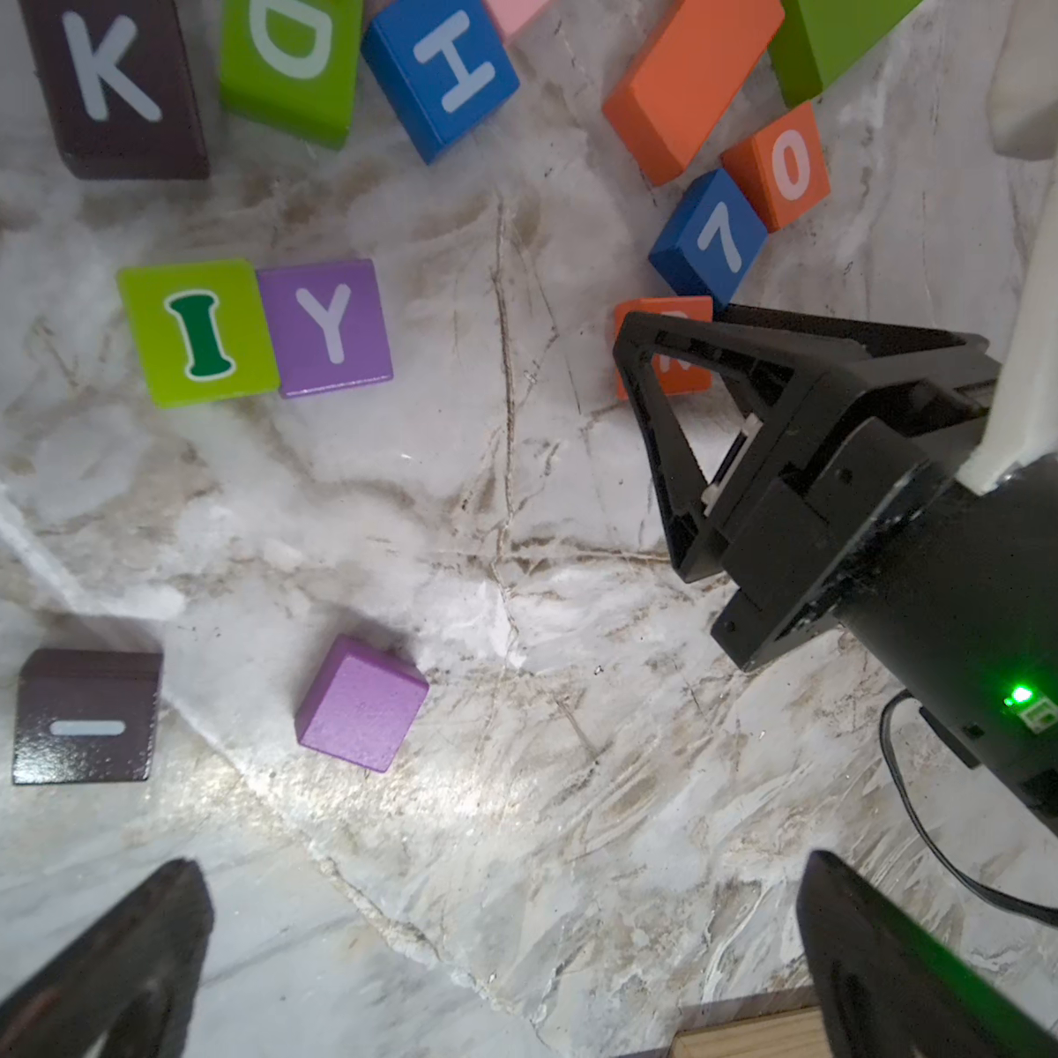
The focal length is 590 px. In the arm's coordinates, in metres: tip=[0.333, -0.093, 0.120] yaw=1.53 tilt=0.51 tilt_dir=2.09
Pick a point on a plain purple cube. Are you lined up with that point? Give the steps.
Plain purple cube: at (368, 692)
Where the gripper would land: (370, 670)
Gap right in the picture ≈ -0.001 m
Gap up in the picture ≈ -0.007 m
Picture right, in the arm's axes = (cos(yaw), sin(yaw)) = (cos(1.53), sin(1.53)) = (0.041, 0.999)
Picture up, in the arm's axes = (-sin(yaw), cos(yaw)) = (-0.999, 0.041)
Move = gap right × picture right + gap up × picture up = -0.001 × (0.041, 0.999) + (-0.007) × (-0.999, 0.041) = (0.007, -0.001) m
New position = tip + move = (0.333, -0.093) + (0.007, -0.001) = (0.340, -0.094) m
Length of the move = √(0.007² + (-0.001)²) = 0.007 m
Lined up (within 0.02 m)? 0.007 < 0.02, so yes
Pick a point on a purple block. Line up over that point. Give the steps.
Purple block: at (322, 299)
Where the gripper would land: (370, 670)
Gap right in the picture ≈ -0.008 m
Gap up in the picture ≈ 0.097 m
Picture right, in the arm's axes = (cos(yaw), sin(yaw)) = (cos(1.53), sin(1.53)) = (0.041, 0.999)
Picture up, in the arm's axes = (-sin(yaw), cos(yaw)) = (-0.999, 0.041)
Move = gap right × picture right + gap up × picture up = -0.008 × (0.041, 0.999) + 0.097 × (-0.999, 0.041) = (-0.097, -0.004) m
New position = tip + move = (0.333, -0.093) + (-0.097, -0.004) = (0.236, -0.097) m
Length of the move = √((-0.097)² + (-0.004)²) = 0.097 m
Lined up before moving (within 0.02 m)? 0.097 ≥ 0.02, so no
